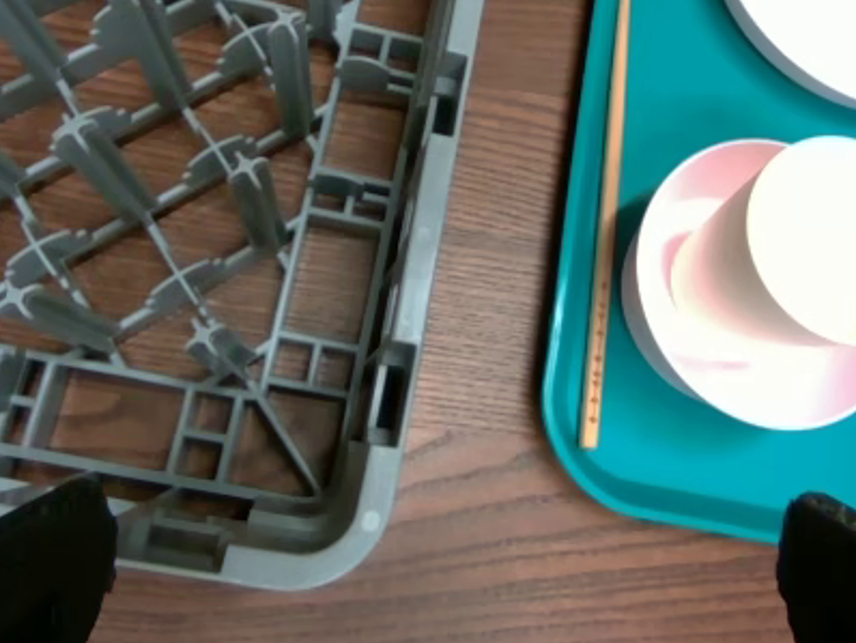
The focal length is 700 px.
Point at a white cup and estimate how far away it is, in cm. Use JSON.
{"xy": [814, 267], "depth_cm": 23.8}
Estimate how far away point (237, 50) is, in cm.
28.6
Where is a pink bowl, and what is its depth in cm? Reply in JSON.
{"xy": [794, 388], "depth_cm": 28.6}
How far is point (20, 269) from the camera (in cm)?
25.5
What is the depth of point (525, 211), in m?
0.323
